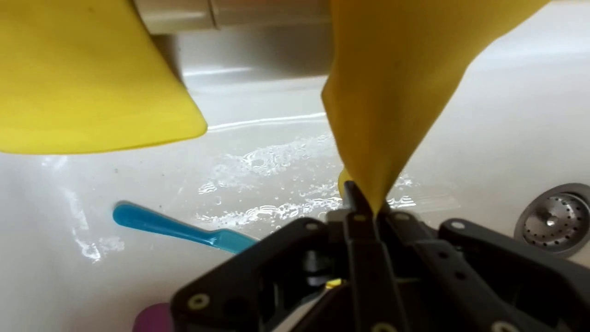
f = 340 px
### Estimate the distance between the camera and the spot at (73,299).
The spot at (73,299) sits about 0.346 meters away.

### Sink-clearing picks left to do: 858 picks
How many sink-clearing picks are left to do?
858 picks

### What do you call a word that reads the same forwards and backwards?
A palindrome

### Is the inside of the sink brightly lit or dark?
Bright

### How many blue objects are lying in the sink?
One

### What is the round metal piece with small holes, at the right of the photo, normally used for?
Letting water drain while catching scraps

